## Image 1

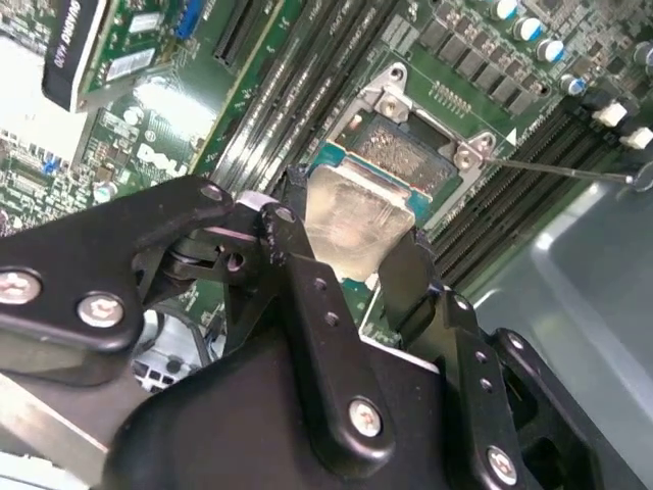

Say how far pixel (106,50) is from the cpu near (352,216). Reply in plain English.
Looks like 9.2 cm.
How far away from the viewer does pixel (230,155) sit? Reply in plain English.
I'd estimate 19.8 cm.
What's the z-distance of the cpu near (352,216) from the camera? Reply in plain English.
It's 14.7 cm away.
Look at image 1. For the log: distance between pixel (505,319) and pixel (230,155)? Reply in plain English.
About 16.9 cm apart.
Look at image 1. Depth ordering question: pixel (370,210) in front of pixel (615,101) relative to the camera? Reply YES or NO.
YES.
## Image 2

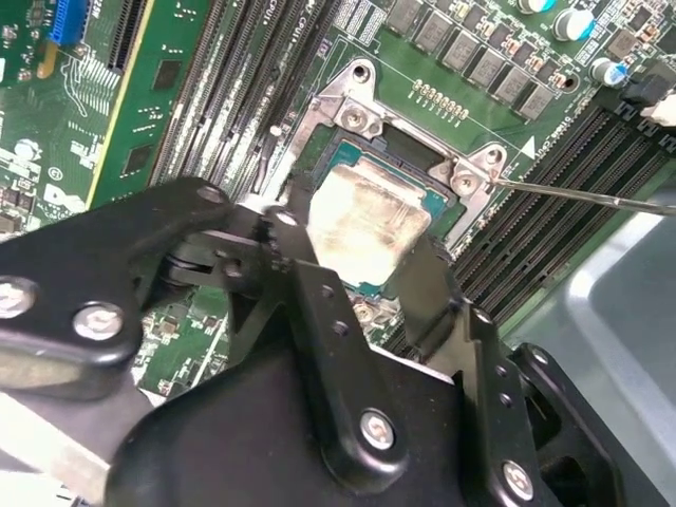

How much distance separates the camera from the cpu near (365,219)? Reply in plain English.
Estimated at 15.2 cm.
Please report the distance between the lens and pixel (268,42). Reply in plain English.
13.1 cm from the camera.
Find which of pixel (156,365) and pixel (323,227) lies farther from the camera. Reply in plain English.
Pixel (156,365), I'd say.
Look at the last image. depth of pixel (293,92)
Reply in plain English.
Looks like 13.9 cm.
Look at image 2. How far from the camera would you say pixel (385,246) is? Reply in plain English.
Approximately 15.7 cm.
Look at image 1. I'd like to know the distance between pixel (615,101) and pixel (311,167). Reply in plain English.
~14.1 cm
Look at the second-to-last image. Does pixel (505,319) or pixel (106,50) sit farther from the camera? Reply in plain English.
Pixel (505,319) is farther.
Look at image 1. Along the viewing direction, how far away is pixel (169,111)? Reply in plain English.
18.9 cm or so.
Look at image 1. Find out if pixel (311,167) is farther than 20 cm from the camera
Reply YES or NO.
NO.
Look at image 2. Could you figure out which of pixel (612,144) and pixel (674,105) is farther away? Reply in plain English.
Pixel (612,144) is the farther one.
